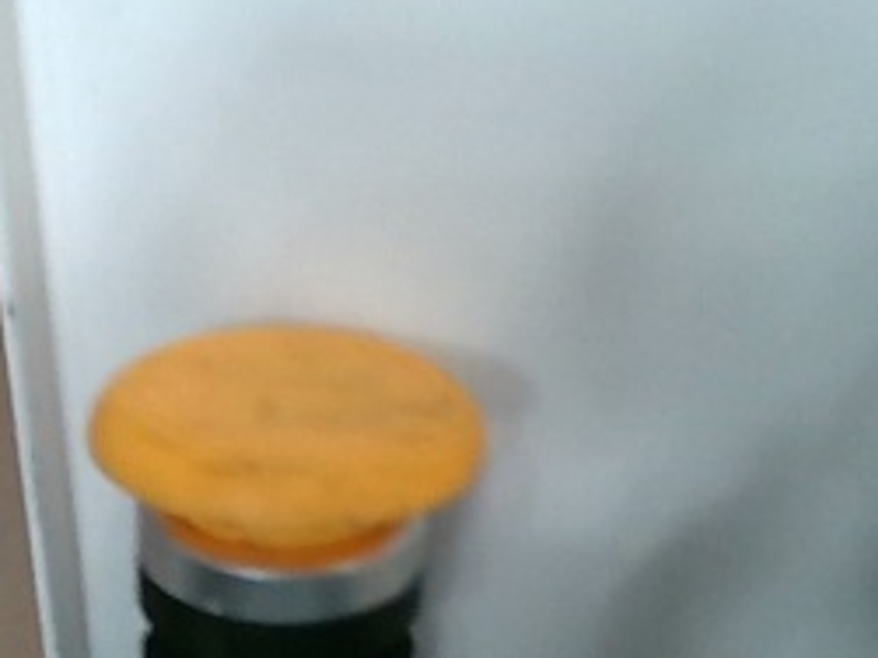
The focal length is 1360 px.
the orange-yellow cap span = 5cm
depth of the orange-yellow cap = 16cm
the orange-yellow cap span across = 3cm
